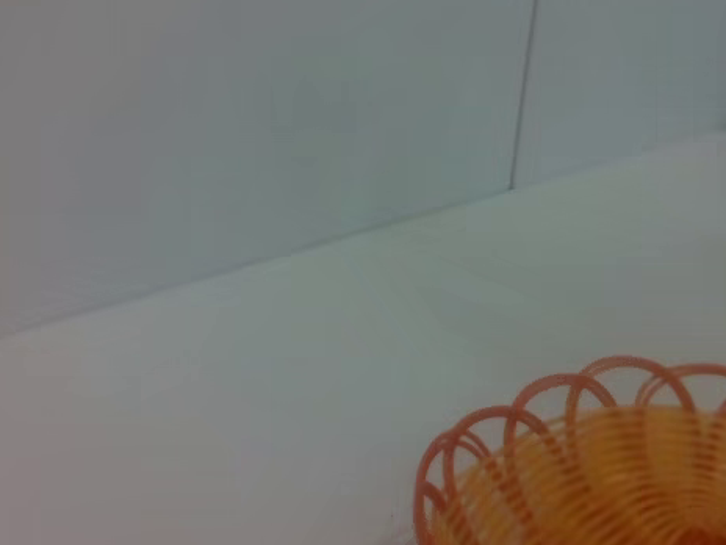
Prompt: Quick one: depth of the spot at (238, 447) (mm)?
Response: 366 millimeters.

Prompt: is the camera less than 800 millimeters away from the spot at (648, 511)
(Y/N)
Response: Y.

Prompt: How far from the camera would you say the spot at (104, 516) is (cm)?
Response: 32 centimeters.

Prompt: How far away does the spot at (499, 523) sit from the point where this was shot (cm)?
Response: 30 centimeters.

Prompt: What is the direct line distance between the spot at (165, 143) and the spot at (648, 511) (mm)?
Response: 268 millimeters.

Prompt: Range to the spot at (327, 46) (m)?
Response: 0.51 meters.

